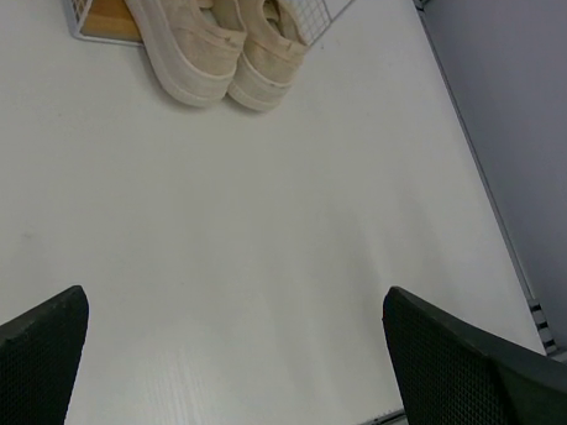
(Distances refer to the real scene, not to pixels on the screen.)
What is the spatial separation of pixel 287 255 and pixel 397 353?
1.267 feet

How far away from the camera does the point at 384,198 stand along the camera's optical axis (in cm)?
66.8

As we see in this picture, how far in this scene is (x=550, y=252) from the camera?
86.6 centimetres

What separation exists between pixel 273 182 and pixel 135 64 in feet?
0.637

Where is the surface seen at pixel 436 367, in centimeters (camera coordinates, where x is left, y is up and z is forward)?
(-3.6, -3.6, 11.4)

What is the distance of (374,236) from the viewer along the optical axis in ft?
2.050

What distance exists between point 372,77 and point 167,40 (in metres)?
0.382

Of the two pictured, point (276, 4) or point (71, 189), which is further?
point (276, 4)

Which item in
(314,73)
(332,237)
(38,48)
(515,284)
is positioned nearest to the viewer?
(38,48)

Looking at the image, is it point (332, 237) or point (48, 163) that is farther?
point (332, 237)

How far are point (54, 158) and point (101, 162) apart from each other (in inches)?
1.64

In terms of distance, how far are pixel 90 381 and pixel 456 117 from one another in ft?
2.453

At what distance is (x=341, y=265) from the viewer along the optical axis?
569mm

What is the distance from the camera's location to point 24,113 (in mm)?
413

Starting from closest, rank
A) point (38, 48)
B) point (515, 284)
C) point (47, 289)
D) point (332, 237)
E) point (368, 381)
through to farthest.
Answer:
1. point (47, 289)
2. point (38, 48)
3. point (368, 381)
4. point (332, 237)
5. point (515, 284)

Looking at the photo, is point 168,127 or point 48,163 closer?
point 48,163

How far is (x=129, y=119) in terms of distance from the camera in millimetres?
474

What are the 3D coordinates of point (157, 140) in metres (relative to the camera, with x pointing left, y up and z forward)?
(0.127, 0.072, 0.484)

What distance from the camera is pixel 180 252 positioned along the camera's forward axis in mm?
450

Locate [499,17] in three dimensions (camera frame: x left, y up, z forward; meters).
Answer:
(-0.391, 0.352, 0.929)

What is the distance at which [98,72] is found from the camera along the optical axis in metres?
0.475

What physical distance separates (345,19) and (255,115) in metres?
0.310

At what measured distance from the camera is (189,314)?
43.0 centimetres
